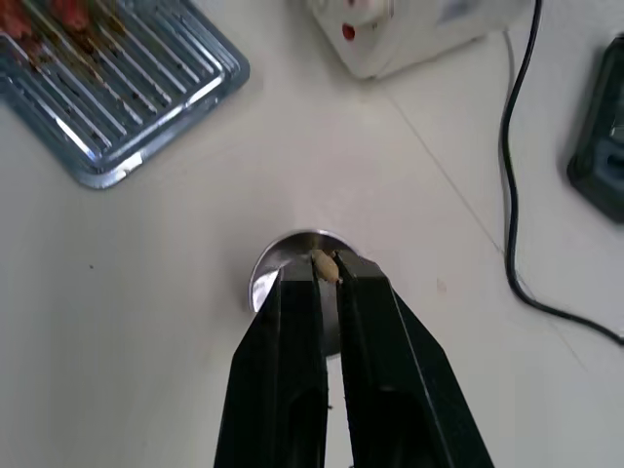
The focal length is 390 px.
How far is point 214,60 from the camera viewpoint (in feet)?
0.94

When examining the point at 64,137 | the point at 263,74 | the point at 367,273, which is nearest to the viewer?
the point at 367,273

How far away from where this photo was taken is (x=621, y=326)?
1.145ft

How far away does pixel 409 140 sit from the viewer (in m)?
0.34

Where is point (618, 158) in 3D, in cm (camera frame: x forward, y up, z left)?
(34.6, 6.9, -28.5)

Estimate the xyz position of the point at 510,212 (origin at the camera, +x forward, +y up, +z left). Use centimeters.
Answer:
(35.1, 2.0, -18.7)

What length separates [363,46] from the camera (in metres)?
0.28

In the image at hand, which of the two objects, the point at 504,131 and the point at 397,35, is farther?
the point at 504,131

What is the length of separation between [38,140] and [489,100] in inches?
15.13

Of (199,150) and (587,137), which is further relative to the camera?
(587,137)

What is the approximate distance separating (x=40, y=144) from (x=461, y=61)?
1.200 feet

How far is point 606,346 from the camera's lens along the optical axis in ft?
1.11

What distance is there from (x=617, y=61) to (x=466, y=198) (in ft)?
0.79

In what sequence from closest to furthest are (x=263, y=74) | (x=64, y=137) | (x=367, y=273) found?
(x=367, y=273)
(x=64, y=137)
(x=263, y=74)

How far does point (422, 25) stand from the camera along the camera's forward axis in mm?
257

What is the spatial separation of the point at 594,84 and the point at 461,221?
0.835 ft

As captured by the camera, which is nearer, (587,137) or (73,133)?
(73,133)

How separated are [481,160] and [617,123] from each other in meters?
0.15

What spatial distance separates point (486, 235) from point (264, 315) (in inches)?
12.38

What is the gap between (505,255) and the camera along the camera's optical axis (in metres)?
0.33

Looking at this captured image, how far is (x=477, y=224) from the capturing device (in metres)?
0.34

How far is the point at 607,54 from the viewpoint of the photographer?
41.1cm

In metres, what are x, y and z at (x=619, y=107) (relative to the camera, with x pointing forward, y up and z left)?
(0.378, 0.125, -0.312)
